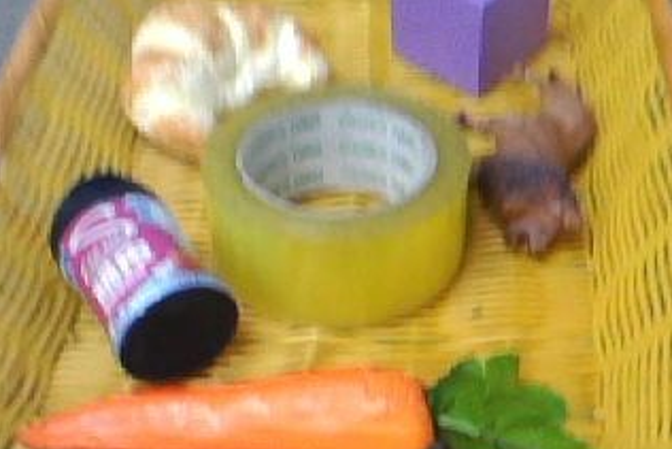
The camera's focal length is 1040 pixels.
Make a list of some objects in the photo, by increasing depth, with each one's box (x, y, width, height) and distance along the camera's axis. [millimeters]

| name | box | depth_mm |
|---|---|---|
| purple and black can | [49, 174, 189, 207] | 372 |
| yellow tape roll | [202, 87, 268, 241] | 480 |

